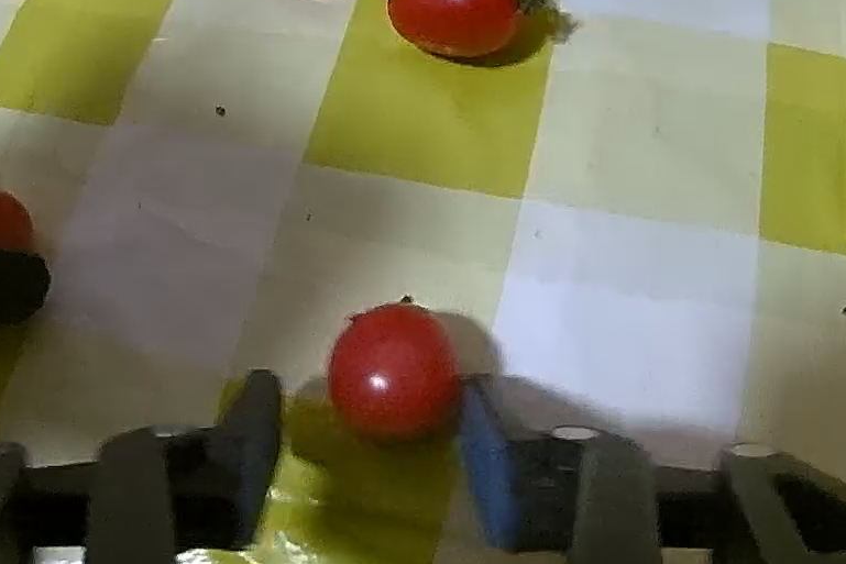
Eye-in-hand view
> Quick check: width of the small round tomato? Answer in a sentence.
A gripper closing on the small round tomato needs an opening of about 0.024 m.
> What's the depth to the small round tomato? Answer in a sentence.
The small round tomato sits 0.137 m from the camera.
